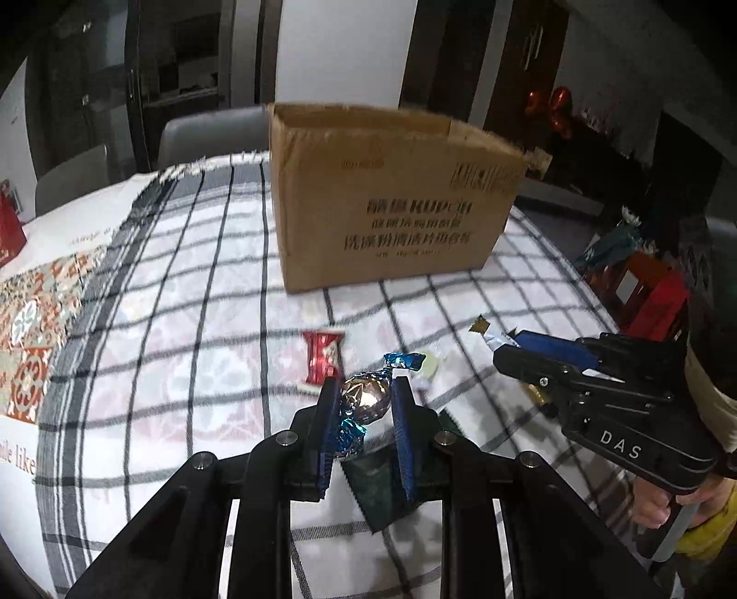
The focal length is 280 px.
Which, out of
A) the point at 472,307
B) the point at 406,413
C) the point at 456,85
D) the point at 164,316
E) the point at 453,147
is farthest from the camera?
the point at 456,85

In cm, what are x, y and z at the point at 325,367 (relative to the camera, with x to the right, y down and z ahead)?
(-2.8, 3.9, 20.0)

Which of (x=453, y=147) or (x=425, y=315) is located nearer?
(x=453, y=147)

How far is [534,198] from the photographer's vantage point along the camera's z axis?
2175 mm

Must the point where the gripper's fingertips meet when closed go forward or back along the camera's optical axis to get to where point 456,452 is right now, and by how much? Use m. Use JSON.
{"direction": "back", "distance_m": 0.061}

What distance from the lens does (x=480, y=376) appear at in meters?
0.231

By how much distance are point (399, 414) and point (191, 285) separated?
263mm

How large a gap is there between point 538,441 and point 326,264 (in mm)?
245

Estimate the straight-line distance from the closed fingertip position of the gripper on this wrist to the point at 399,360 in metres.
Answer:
0.025

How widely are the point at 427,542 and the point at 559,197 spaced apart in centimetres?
312.0

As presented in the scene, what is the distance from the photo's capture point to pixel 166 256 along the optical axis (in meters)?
0.283

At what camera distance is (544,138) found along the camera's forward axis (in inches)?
75.85

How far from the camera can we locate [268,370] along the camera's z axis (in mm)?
211

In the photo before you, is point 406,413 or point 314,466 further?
point 406,413

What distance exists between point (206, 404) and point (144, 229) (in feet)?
1.039

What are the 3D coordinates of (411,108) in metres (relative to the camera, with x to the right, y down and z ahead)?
(0.571, -2.517, 2.787)

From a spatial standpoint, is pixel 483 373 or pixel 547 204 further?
pixel 547 204

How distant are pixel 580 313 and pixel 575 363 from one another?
0.795 feet

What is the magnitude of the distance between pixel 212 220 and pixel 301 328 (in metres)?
0.234

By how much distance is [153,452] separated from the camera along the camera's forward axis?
0.484 ft

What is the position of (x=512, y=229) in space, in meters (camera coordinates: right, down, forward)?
(0.253, -0.144, 0.424)

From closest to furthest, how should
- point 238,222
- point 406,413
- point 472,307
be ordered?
point 406,413
point 472,307
point 238,222

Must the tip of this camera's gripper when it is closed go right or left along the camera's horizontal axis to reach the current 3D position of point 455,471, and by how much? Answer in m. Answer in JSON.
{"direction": "right", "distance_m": 0.023}

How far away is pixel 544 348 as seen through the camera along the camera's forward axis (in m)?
0.153

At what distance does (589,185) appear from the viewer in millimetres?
2269

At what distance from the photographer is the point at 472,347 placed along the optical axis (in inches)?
9.86

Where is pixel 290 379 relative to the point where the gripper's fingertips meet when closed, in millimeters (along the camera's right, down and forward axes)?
(-57, 16, 78)
